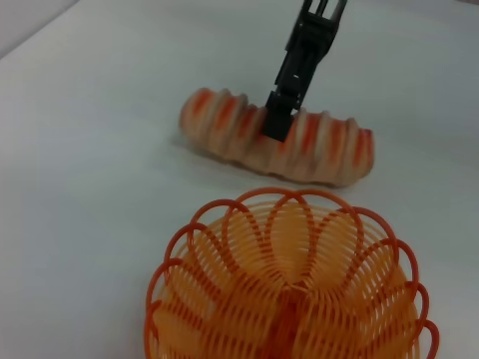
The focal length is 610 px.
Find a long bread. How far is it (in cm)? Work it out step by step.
Location: (325, 149)
Endpoints: (180, 117), (372, 161)
Size in the image = √((372 − 180)² + (161 − 117)²) = 197 px
True size ≈ 13.4 cm
Distance from the camera = focal length × true size / size in the image = 610 × 13.4 / 197 = 41.5 cm
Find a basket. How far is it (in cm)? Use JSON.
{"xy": [205, 329], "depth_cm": 30.5}
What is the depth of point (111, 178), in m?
0.422
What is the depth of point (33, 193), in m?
0.406
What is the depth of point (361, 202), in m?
0.415
